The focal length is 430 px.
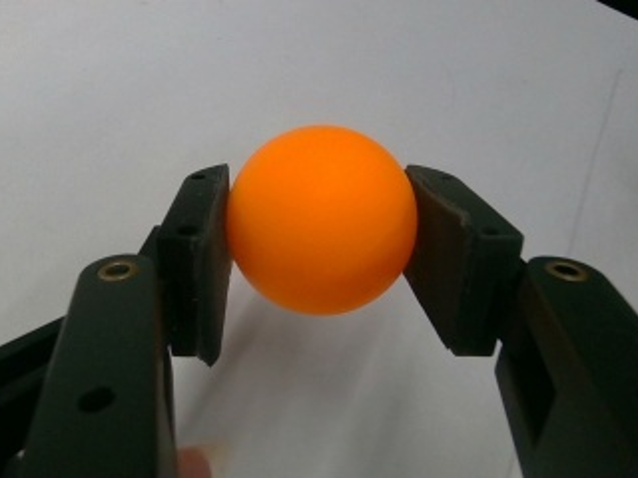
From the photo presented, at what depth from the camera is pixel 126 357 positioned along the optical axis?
0.184 ft

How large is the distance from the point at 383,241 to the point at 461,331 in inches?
0.93

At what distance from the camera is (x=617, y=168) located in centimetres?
21.1

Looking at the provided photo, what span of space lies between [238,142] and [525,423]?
0.430 feet

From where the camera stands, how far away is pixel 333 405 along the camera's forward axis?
0.128 m

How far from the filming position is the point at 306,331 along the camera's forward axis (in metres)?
0.136

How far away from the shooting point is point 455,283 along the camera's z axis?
87 mm

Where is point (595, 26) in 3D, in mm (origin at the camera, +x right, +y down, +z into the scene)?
(165, -128, 270)

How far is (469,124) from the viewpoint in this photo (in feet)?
0.662

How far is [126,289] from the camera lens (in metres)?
0.069

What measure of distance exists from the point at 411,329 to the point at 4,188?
142 mm

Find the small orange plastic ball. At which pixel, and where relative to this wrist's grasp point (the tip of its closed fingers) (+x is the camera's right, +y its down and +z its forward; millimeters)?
(321, 218), offset (3, 0, -19)

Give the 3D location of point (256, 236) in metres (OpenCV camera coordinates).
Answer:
(-0.014, -0.001, 0.092)

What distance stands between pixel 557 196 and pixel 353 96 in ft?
0.320

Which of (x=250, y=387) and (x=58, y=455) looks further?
(x=250, y=387)

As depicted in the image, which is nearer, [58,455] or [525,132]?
[58,455]

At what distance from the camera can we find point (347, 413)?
0.128 metres

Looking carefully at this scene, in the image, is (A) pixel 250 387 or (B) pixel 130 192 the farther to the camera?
(B) pixel 130 192
